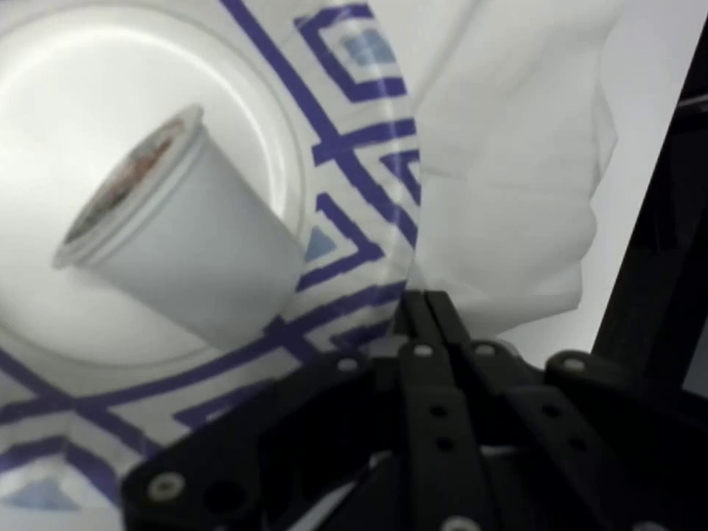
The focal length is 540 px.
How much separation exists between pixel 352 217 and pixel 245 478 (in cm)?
10.3

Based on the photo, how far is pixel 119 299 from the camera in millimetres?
149

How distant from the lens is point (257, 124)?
16.9 cm

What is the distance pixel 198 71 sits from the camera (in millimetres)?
158

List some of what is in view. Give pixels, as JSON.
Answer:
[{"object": "small white pod", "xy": [208, 243]}]

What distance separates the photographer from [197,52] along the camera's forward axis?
158mm

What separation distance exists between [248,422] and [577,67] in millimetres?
172

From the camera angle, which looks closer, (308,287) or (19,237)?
(19,237)

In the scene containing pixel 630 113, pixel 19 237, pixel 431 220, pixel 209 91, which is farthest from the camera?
pixel 630 113

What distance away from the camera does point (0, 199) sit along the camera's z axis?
136 millimetres

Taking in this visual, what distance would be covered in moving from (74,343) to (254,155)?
0.251 ft

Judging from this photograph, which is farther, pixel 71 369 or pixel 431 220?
pixel 431 220

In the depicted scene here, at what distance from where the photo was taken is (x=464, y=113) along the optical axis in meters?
0.192

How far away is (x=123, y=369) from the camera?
152 millimetres

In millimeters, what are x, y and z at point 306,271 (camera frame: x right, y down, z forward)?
(-16, 2, 176)

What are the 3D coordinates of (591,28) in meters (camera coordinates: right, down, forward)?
(0.084, -0.084, 0.197)

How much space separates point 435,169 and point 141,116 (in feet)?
0.318

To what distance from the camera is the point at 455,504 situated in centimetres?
7.4
